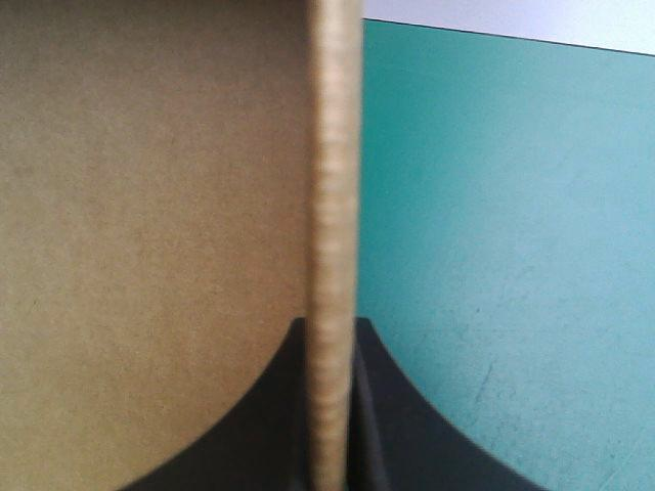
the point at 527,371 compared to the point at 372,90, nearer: The point at 527,371
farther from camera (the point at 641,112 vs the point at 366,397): The point at 641,112
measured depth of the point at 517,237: 37 cm
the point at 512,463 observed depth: 31 cm
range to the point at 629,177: 37 cm
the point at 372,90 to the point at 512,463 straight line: 31 cm
